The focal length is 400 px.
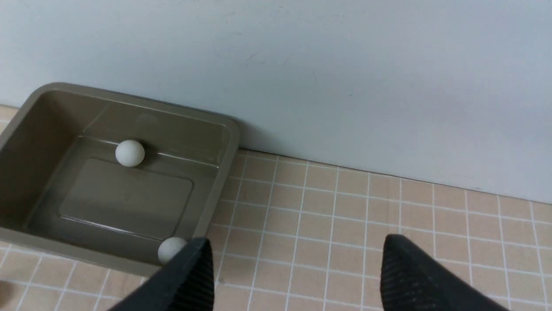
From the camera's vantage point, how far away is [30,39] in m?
0.52

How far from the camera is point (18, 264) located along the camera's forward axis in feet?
1.77

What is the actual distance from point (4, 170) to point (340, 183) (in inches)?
18.05

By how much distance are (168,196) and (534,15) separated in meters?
0.49

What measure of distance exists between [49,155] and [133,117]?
142 mm

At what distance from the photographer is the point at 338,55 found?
0.42 metres

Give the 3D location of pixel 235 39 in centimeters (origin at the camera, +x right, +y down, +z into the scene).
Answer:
(-4.4, -12.6, 43.9)

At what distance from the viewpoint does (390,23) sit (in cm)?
37.6

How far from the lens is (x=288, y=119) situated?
21.43 inches

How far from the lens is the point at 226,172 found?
1.665ft

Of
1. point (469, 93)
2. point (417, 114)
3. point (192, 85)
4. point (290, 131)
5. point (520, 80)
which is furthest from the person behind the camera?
point (290, 131)

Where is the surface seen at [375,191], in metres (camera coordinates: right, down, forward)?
(0.149, 0.054, 0.591)

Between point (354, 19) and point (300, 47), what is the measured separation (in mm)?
70

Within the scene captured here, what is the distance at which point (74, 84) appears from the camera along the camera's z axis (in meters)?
0.58

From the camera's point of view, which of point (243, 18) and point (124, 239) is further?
point (124, 239)

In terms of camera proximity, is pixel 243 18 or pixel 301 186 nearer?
pixel 243 18

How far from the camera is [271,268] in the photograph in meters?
0.53

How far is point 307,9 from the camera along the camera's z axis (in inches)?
15.06

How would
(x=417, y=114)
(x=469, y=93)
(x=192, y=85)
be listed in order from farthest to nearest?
(x=192, y=85) > (x=417, y=114) > (x=469, y=93)

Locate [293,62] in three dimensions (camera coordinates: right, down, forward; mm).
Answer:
(19, -105, 450)

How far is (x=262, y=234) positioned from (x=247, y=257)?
3.9cm

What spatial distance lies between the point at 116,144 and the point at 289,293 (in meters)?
0.35

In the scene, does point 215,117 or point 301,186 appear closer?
point 215,117
